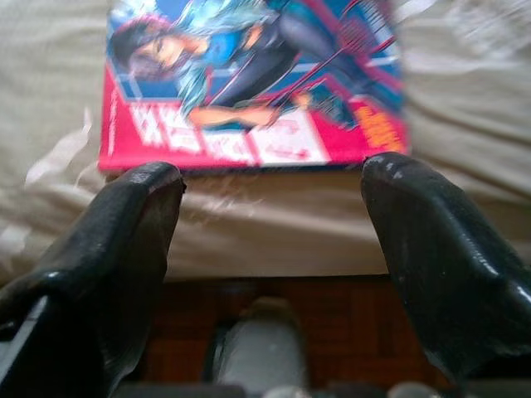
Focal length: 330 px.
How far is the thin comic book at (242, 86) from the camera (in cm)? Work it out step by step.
Actual size: about 21.3 cm
Endpoints: (104, 86), (401, 86)
Apparent size = 401 - 104 = 297 px
Distance = focal length * actual size / apparent size = 330 * 21.3 / 297 = 23.7 cm
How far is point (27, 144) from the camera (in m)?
0.241
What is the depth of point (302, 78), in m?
0.235
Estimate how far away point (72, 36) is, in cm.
25.3
